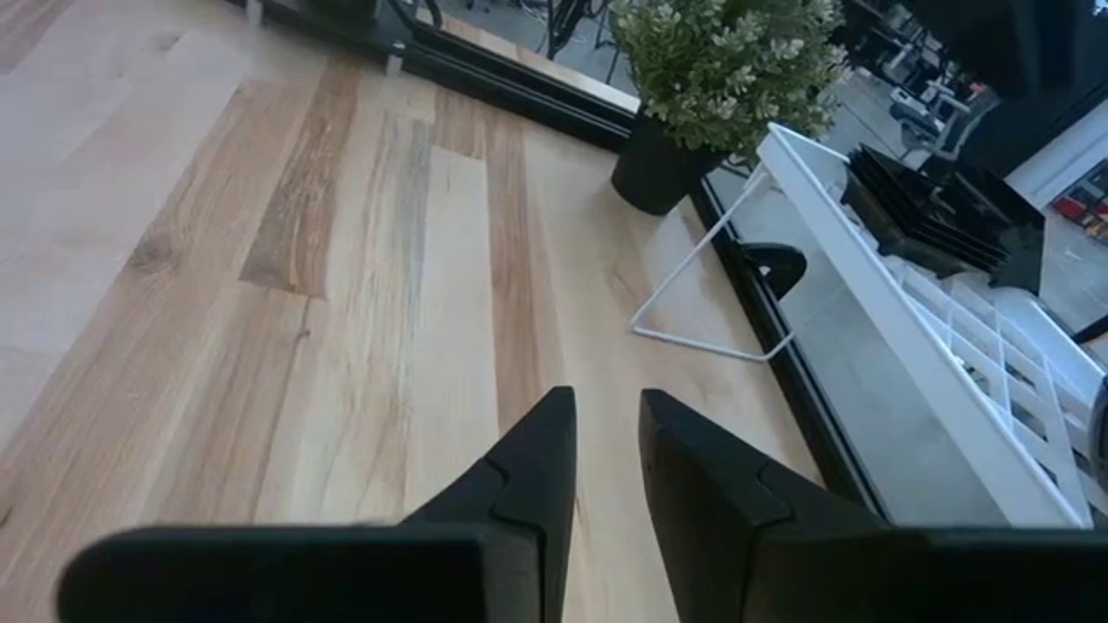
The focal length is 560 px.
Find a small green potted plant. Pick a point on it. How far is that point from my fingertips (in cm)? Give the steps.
Where the fingertips would meet: at (603, 409), depth ≈ 10.9 cm
Small green potted plant: at (736, 61), depth ≈ 37.9 cm
Forward = object depth − fingertip depth = 37.9 − 10.9 = 27.0 cm
Right of the fingertips ≈ 11.7 cm
Down from the fingertips ≈ -18.9 cm
Straight-line distance = √(forward² + right² + down²) = √(27.0² + 11.7² + (-18.9)²) = 35.0 cm
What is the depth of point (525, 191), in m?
0.43
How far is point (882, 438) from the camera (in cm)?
37.6
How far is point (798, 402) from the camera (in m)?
0.39
